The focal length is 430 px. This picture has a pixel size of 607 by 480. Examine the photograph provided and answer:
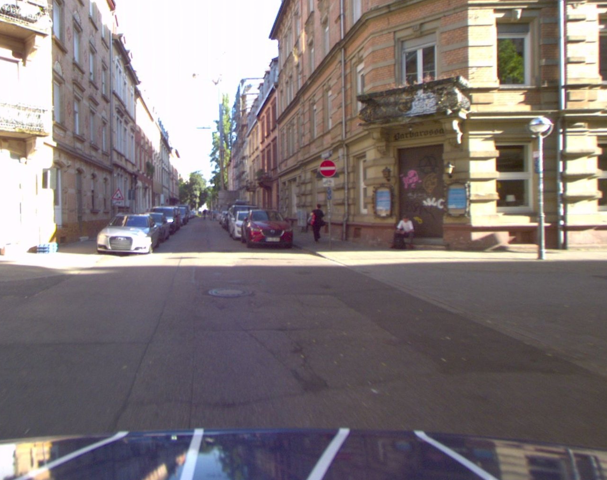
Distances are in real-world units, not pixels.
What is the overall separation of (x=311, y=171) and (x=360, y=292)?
56.9 feet

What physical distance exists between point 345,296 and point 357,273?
252 centimetres

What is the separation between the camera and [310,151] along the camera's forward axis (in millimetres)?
24694

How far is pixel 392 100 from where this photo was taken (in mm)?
15813

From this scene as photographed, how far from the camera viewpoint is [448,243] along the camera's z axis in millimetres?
15128

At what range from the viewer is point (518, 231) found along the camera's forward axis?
50.6 ft

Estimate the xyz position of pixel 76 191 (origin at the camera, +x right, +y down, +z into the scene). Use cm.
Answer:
(-1026, -215, 1753)

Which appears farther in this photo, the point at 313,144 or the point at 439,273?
the point at 313,144

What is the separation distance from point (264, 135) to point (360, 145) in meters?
26.8

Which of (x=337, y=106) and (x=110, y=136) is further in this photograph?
(x=110, y=136)

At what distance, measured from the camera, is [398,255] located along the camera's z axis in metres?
13.6

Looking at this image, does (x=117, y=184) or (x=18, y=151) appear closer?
(x=18, y=151)

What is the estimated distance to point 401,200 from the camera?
16.3 metres

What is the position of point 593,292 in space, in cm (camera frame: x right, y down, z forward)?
(466, 84, 878)

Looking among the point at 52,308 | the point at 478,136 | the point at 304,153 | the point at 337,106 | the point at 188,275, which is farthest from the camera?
the point at 304,153

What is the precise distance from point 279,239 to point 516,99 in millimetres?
8582

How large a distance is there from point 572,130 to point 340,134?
7603 millimetres

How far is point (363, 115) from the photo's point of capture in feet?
56.4

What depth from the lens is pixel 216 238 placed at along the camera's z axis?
2167 cm

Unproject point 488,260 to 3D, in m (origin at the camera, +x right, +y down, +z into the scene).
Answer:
(4.47, 0.48, 12.61)

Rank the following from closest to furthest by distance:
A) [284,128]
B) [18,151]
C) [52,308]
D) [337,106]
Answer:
[52,308] → [18,151] → [337,106] → [284,128]

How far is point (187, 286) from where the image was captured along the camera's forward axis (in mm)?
8816

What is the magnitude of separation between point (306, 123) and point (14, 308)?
831 inches
